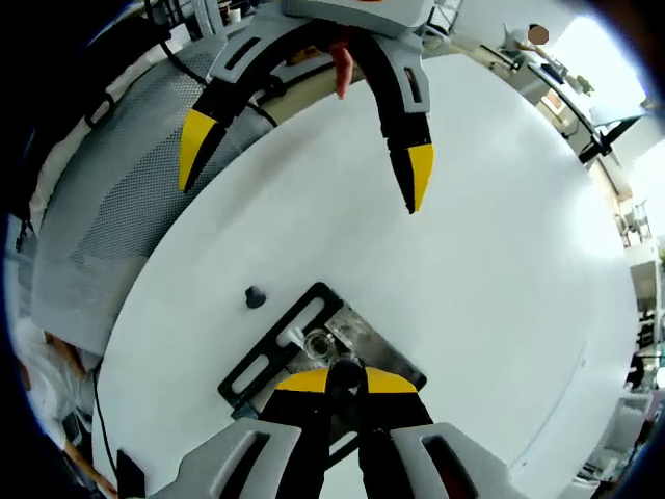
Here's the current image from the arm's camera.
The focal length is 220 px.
Let me know the depth of point (487, 293). Use cm. Tell me briefly. 19.1 centimetres, roughly.
What's the depth to point (191, 331) (cm)? Tell me briefly. Point (191, 331) sits about 17.7 centimetres away.
Check: point (170, 290) nearer than 7.6 centimetres to camera? no
Depth reading at point (358, 278) (cm)? Tell me briefly. 19.2 centimetres, roughly.
Can you tell if point (430, 346) is more than 40 centimetres away from the camera? no
What's the distance between point (170, 290) and point (358, 278) (cm)? Tell me briefly. Looks like 20.1 centimetres.
please estimate depth for point (214, 362)
Use cm. Tell me briefly. Point (214, 362) sits about 17.3 centimetres away.
Is point (192, 337) at less than 30 centimetres from the camera? yes
